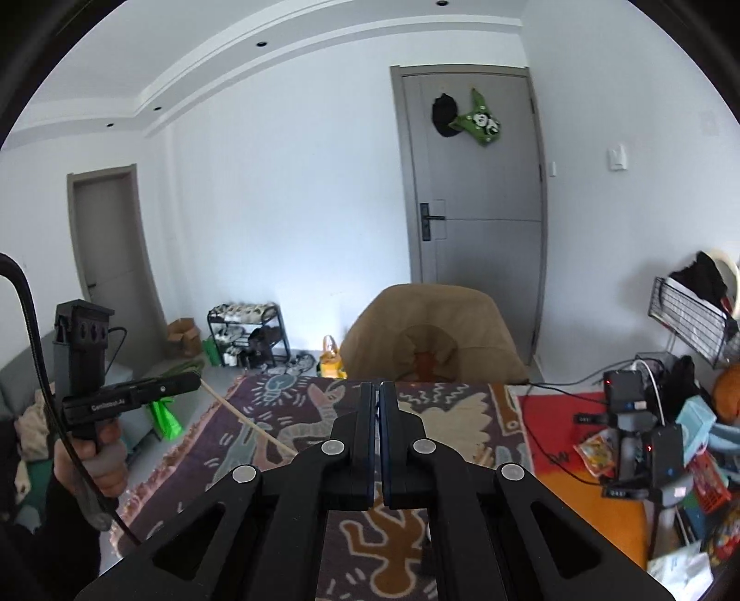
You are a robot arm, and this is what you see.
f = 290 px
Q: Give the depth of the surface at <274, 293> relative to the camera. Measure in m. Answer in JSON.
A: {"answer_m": 2.08}
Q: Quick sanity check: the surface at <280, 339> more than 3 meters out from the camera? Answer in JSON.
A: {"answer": false}
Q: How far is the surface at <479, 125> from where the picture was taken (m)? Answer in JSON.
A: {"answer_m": 1.22}
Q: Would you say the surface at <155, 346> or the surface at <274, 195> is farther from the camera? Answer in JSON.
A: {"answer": "surface at <155, 346>"}
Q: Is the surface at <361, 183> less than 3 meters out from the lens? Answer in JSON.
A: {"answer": true}
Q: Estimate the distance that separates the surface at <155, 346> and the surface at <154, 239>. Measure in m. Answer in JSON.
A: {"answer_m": 1.06}
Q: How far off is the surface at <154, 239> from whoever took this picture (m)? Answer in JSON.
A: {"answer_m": 2.14}
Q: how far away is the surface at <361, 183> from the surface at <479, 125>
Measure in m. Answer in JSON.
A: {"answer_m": 0.80}
